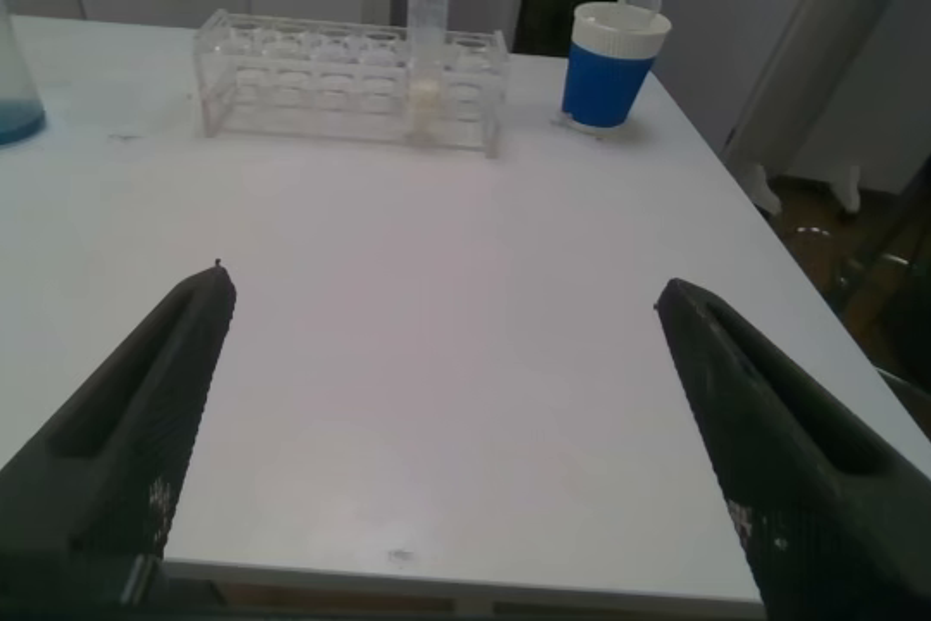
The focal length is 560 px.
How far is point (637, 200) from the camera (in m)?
0.419
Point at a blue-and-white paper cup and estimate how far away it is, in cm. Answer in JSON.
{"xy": [612, 54], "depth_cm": 44.2}
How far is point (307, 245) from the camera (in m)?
0.357
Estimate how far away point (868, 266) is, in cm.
98.5
